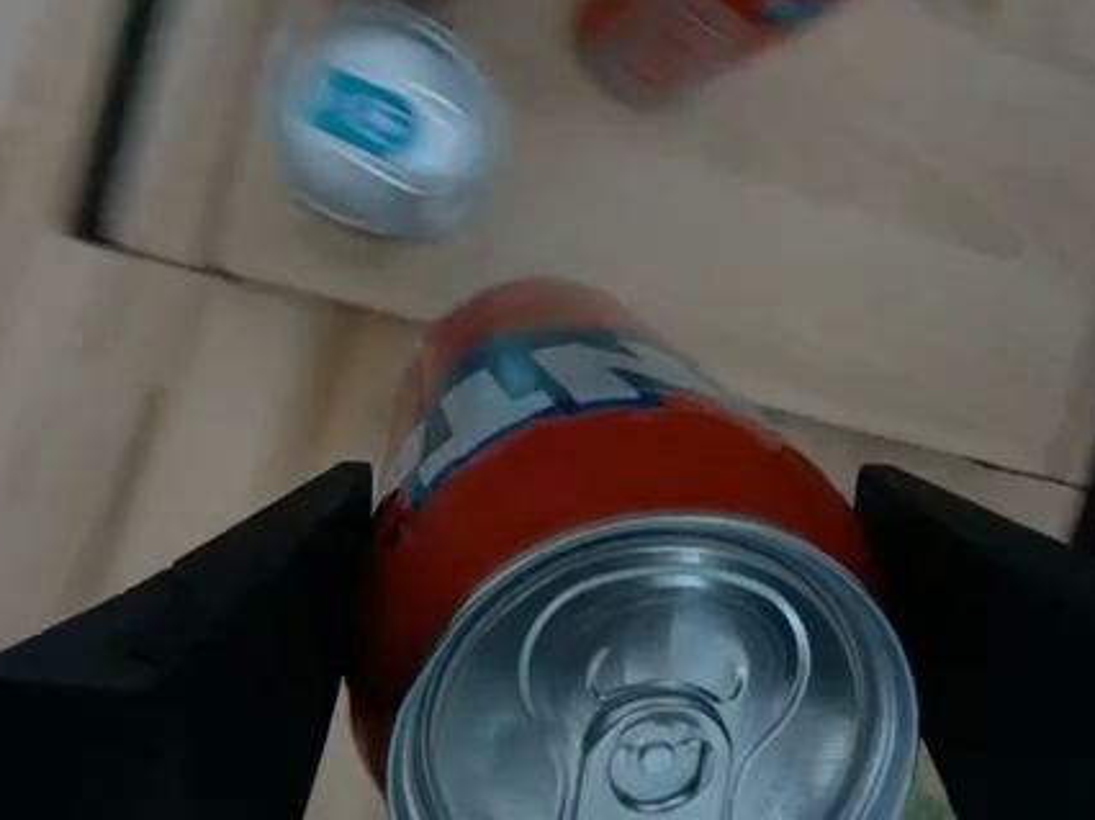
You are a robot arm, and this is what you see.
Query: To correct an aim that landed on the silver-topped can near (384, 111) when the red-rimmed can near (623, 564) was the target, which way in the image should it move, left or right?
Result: Right.
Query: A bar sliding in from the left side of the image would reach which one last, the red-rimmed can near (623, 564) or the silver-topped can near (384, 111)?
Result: The red-rimmed can.
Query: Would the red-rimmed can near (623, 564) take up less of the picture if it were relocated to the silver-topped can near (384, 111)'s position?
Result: Yes.
